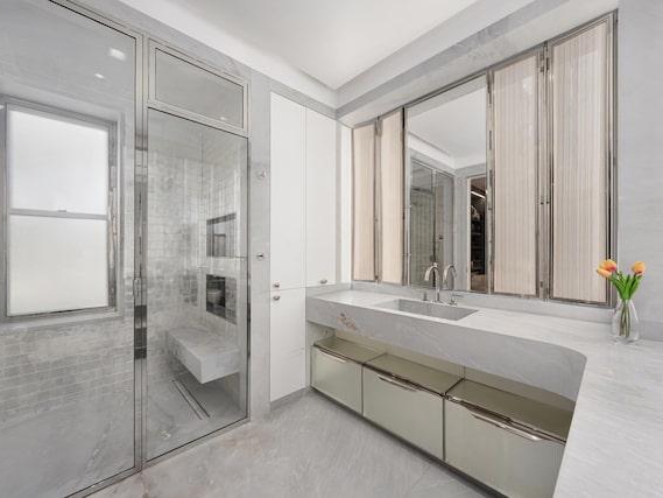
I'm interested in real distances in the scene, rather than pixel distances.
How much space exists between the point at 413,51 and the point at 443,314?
1.93 m

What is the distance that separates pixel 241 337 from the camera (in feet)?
6.84

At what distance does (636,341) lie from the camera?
134 cm

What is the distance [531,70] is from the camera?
1840 millimetres

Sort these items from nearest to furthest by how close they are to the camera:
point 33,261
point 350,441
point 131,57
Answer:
point 33,261 < point 131,57 < point 350,441

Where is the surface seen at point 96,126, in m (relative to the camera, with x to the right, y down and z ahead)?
(-1.27, -0.66, 1.49)

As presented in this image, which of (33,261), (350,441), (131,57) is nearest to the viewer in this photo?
(33,261)

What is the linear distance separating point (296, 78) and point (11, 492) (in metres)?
3.05

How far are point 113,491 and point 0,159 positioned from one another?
175 centimetres

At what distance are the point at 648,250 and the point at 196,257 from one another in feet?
7.76

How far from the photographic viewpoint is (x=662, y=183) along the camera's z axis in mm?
1343

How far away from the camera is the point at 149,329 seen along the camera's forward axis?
1.66m

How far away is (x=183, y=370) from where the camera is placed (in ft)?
5.84

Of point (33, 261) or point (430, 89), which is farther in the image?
point (430, 89)

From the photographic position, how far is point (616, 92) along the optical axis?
155 centimetres

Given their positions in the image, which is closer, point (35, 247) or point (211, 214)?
point (35, 247)

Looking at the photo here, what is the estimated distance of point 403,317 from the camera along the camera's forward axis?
179cm

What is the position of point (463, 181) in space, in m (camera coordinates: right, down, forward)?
(0.94, -0.49, 2.13)

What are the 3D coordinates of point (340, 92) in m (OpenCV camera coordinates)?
(0.08, -1.46, 2.72)

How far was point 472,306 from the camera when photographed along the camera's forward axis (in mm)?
2103

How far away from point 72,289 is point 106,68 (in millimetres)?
1205

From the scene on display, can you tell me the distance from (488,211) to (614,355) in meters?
1.09
